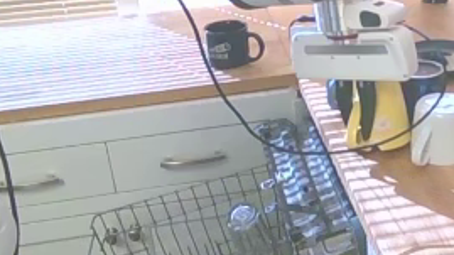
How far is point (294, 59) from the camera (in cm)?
102.3
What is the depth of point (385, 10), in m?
0.91
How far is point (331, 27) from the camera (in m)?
0.94
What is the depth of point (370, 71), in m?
0.95
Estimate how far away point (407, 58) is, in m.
0.92
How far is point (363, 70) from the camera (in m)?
0.96
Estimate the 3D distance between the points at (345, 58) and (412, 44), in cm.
10.2
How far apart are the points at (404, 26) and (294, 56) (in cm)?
18.6
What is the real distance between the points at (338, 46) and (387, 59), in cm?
8.3
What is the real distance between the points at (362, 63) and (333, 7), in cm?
9.4
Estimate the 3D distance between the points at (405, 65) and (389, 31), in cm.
5.3
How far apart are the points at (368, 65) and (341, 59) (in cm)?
4.6
